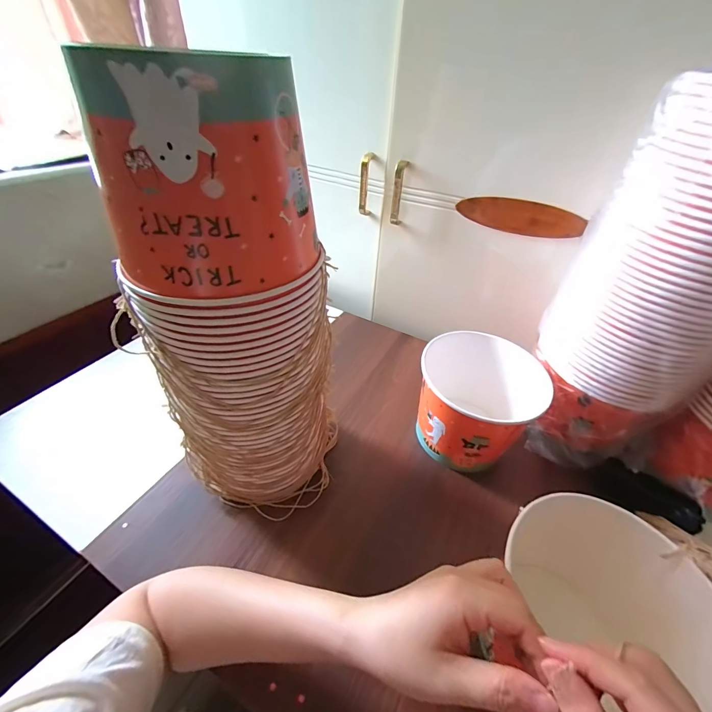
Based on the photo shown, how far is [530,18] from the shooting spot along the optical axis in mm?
727

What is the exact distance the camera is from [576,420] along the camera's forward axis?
45.3 cm

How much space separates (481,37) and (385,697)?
3.777 ft

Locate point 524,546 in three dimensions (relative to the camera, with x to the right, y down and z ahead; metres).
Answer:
(0.212, 0.240, 0.423)

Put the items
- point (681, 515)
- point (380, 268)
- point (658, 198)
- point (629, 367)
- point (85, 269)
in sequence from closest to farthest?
point (658, 198) < point (629, 367) < point (681, 515) < point (380, 268) < point (85, 269)

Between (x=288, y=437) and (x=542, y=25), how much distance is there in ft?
3.31

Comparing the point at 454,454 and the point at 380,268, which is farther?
the point at 380,268

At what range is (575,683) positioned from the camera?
163mm

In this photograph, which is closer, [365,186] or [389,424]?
[389,424]

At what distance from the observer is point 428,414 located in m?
0.45

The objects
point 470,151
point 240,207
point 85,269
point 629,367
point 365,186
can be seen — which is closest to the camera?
point 240,207

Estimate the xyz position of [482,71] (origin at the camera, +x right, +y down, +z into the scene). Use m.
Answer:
(0.302, -0.682, 0.804)

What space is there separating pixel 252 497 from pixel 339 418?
16.8 centimetres

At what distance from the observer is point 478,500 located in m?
0.45

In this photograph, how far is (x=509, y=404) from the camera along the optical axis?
503 millimetres

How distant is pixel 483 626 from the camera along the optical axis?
190mm

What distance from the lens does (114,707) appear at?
200mm

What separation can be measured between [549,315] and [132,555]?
58.7 cm

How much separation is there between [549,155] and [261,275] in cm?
99.2

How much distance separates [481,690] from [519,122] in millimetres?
1102

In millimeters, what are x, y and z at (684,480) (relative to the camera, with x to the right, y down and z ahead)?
(423, 160, 433)

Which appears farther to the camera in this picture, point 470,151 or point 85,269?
point 470,151

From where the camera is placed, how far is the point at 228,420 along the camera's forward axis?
12.77 inches
